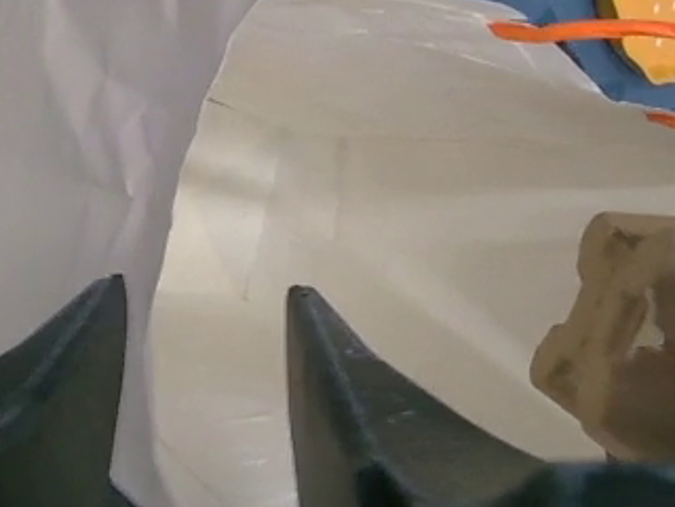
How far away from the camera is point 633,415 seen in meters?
0.208

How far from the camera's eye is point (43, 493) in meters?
0.089

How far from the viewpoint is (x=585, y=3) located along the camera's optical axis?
63.7cm

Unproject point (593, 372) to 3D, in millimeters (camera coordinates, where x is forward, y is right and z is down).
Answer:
(225, 65, 30)

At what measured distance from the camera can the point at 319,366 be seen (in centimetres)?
10.4

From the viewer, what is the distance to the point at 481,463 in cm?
7.4

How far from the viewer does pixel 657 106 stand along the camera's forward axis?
743 millimetres

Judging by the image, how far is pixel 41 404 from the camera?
0.087 metres

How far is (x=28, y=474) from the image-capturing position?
0.083 meters

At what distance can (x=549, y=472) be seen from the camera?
3.7 cm
